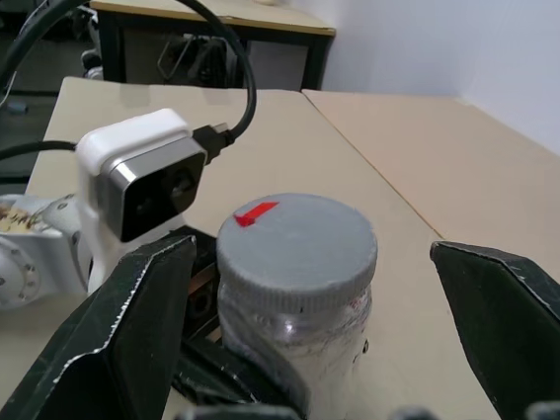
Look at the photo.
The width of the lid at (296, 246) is 4.6 centimeters.
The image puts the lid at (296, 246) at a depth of 11.6 centimeters.
